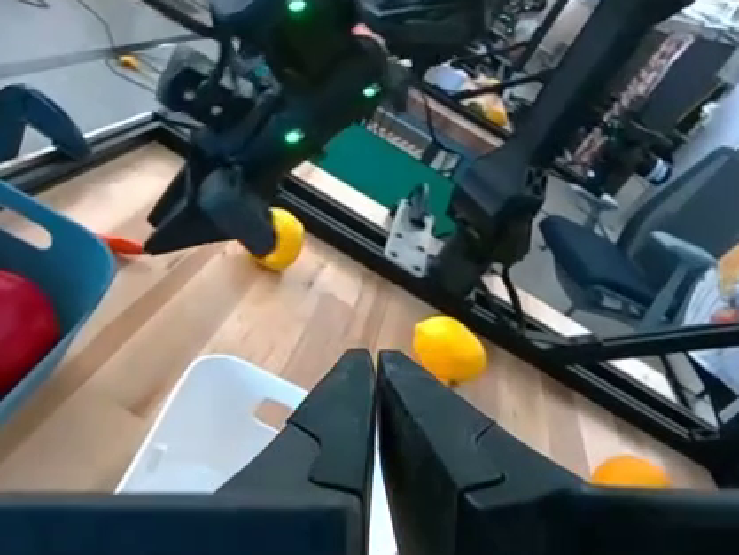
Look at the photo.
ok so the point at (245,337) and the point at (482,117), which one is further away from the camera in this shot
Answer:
point at (482,117)
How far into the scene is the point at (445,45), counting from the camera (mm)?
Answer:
376
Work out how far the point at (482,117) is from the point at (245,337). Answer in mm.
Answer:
1441
